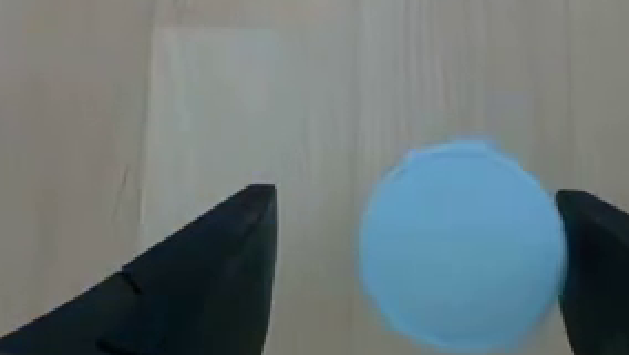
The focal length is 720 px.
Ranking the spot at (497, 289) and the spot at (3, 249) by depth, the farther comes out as the spot at (3, 249).
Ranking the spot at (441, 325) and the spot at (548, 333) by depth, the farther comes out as the spot at (548, 333).
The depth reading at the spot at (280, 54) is 161 mm.
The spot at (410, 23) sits 157 mm from the camera.
